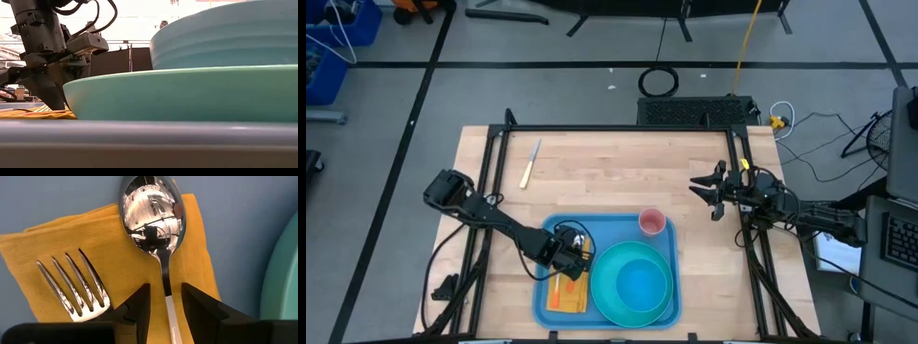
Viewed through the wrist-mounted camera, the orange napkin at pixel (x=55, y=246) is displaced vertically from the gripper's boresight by 0.034 meters up.
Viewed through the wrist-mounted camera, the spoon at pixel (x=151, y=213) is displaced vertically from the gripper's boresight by 0.051 meters up.
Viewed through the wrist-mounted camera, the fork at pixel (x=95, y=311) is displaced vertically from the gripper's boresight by 0.007 meters down.
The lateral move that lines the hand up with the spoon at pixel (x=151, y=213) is 0.009 meters left.
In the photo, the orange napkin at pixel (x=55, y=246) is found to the left of the gripper.
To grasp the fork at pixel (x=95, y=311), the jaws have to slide left.
